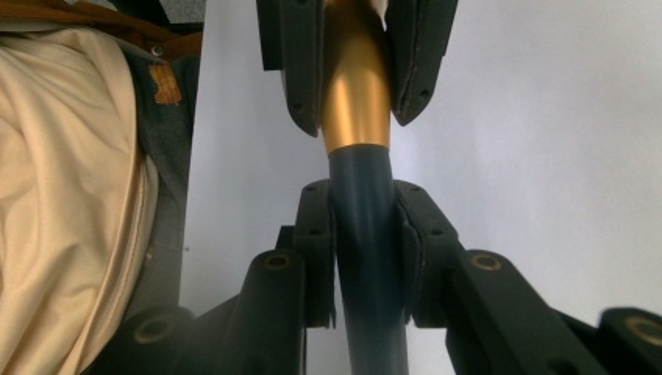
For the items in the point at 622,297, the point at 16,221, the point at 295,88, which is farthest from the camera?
the point at 16,221

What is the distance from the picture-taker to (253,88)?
0.194 metres

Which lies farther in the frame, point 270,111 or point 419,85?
point 270,111

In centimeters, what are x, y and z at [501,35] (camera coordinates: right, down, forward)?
(9.5, -8.4, 18.7)

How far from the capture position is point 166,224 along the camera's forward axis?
0.258m

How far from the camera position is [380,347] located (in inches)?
2.97

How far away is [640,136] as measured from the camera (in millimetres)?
172

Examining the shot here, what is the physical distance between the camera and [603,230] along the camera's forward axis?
165mm

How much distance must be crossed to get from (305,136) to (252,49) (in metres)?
0.063

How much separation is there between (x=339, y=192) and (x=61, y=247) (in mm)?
198

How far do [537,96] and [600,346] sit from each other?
0.525 ft

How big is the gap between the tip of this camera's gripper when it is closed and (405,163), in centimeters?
7.6

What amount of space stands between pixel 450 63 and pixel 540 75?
0.048m

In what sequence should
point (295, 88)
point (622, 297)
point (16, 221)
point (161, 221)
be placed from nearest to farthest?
1. point (295, 88)
2. point (622, 297)
3. point (16, 221)
4. point (161, 221)

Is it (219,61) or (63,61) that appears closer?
(219,61)

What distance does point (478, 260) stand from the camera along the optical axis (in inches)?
2.65

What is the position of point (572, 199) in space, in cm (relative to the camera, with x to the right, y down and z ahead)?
(12.1, 0.6, 16.9)

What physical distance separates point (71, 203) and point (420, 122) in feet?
0.706

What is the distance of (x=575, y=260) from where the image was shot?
16.4 cm

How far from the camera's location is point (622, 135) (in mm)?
172

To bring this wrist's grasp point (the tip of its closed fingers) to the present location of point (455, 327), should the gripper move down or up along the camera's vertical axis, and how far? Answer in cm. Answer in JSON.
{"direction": "down", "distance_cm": 2.0}

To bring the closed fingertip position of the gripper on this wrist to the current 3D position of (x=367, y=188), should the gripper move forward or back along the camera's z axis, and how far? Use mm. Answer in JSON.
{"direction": "back", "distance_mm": 33}

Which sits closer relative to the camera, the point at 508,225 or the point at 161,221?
the point at 508,225

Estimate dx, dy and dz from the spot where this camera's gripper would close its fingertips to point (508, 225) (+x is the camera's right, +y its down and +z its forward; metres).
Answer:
(0.080, 0.013, 0.057)

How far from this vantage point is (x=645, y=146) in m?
0.171

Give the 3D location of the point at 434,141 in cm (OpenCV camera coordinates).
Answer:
(5.5, -2.4, 18.0)

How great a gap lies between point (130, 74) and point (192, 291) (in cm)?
20.7
